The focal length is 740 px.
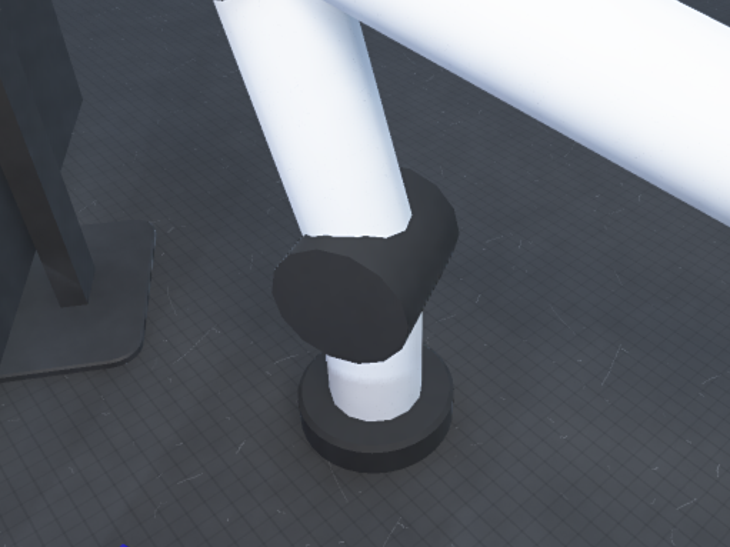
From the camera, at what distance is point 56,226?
689 mm

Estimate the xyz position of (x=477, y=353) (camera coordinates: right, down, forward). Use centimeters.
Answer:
(10.7, 7.5, 68.9)

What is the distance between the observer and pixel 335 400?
1.981 ft

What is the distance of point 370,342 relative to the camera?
1.654 ft

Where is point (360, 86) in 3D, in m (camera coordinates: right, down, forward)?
(-0.002, -0.110, 0.436)

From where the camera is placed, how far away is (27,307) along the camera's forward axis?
2.463 ft

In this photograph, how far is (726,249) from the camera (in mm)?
790

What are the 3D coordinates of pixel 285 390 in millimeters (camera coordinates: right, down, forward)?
(-70, 104, 667)

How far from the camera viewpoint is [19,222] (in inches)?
26.53

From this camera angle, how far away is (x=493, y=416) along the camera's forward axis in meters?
0.632

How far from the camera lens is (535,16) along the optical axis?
1.035ft

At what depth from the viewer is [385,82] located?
3.679 feet
